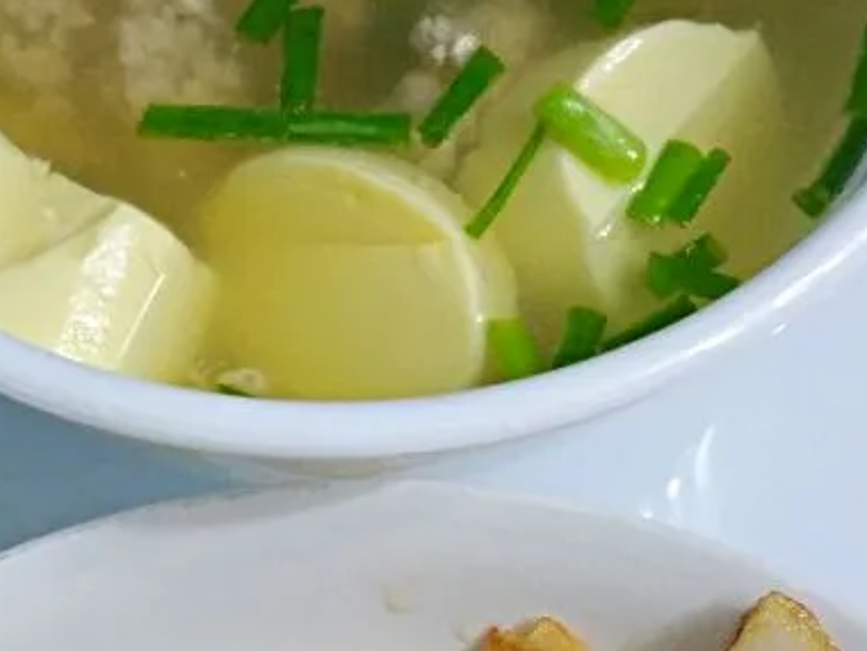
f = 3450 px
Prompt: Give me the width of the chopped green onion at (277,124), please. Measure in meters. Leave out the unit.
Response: 0.003

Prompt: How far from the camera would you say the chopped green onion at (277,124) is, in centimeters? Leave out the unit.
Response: 35.4

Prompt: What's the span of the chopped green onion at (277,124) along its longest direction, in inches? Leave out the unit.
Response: 1.1

